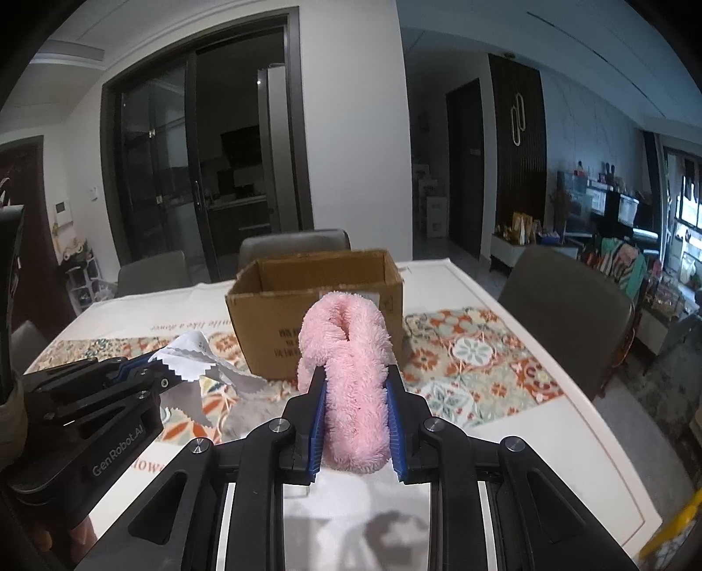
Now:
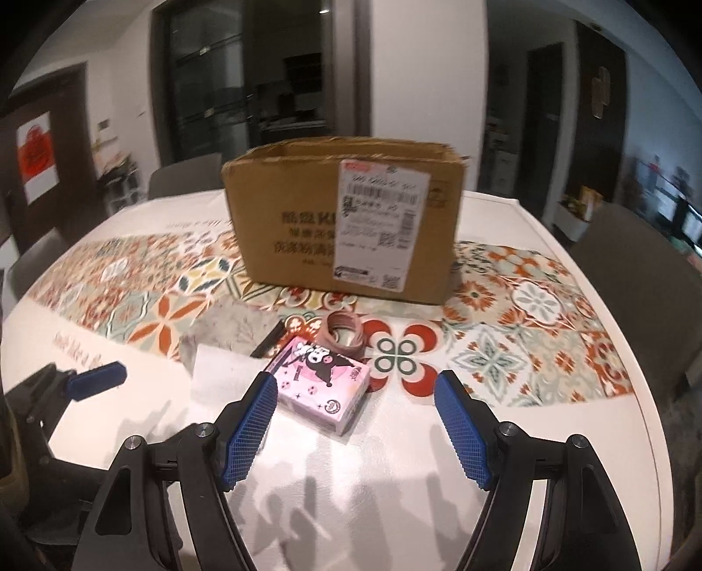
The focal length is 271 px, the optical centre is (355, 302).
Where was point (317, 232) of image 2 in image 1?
hidden
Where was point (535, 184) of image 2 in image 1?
[467, 222]
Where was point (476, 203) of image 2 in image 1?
[415, 271]
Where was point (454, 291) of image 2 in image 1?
[408, 360]
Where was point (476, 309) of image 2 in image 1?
[426, 370]
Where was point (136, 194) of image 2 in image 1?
[97, 283]
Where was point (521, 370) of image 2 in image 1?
[465, 404]
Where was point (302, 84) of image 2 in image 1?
[239, 159]
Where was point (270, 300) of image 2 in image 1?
[276, 392]
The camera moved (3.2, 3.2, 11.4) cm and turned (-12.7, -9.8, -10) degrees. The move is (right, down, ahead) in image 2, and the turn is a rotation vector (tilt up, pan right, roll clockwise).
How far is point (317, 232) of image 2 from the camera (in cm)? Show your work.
In image 1: hidden, so can't triangulate
Depth by eye ~ 25.1 cm
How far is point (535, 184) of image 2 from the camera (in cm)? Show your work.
In image 1: (467, 222)
Lens distortion: too large to triangulate
Depth by eye ~ 230.1 cm
